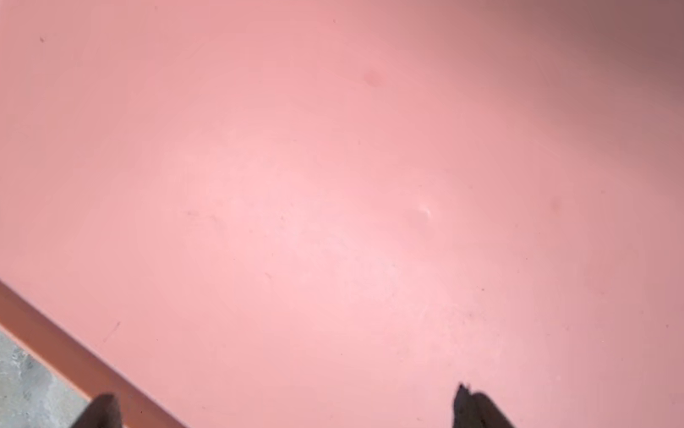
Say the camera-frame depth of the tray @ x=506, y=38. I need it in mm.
Roughly 174mm from the viewpoint.
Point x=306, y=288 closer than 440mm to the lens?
Yep
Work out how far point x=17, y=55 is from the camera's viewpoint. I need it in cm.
I'd estimate 20.9cm.
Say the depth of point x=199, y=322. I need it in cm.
Approximately 22.8cm.
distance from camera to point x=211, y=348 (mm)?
The camera is 230mm from point x=211, y=348.
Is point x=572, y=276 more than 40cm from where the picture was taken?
Nope
